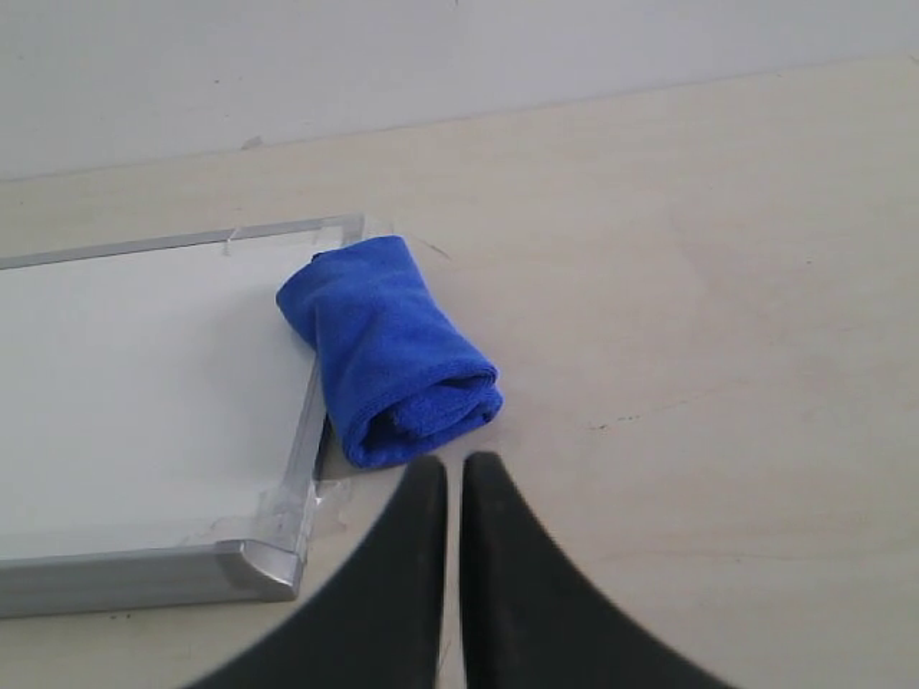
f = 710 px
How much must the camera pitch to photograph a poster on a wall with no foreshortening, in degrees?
40

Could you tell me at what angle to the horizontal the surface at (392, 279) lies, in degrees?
16

